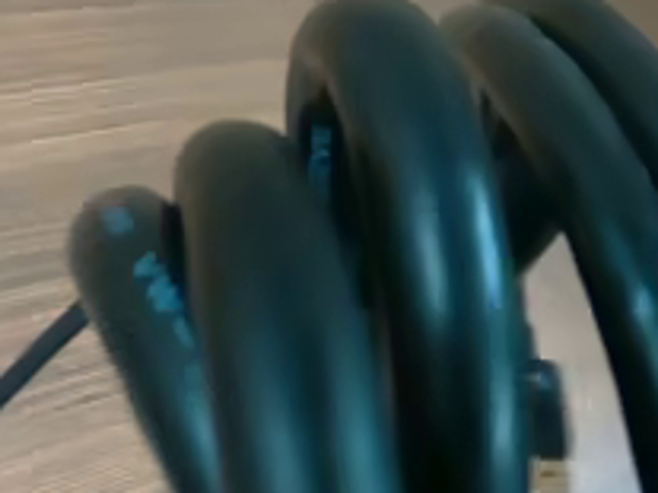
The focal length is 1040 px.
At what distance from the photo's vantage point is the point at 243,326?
6.4 centimetres

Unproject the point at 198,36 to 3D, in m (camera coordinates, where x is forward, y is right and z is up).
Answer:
(0.499, -0.064, 0.103)

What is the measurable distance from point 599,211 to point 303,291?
2.4cm

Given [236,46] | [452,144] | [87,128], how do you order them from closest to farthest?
[452,144], [87,128], [236,46]

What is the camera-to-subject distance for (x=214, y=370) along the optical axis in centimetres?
6.5

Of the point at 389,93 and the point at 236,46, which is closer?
the point at 389,93

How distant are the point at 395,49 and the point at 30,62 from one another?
0.413 m

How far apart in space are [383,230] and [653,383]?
0.86 inches

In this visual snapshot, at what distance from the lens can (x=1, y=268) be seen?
407 mm

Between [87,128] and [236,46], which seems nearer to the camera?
[87,128]

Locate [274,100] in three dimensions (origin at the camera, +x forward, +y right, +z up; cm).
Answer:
(49.5, -2.6, 7.1)

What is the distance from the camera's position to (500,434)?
70 millimetres

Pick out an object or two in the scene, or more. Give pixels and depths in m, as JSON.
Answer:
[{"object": "coils", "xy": [402, 389], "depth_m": 0.070}]

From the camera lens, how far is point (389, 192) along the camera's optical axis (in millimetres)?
70

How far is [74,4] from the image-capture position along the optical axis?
0.484 m

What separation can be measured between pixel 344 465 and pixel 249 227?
0.017m

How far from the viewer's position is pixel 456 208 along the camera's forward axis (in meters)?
0.070

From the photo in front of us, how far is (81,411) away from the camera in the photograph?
390 millimetres
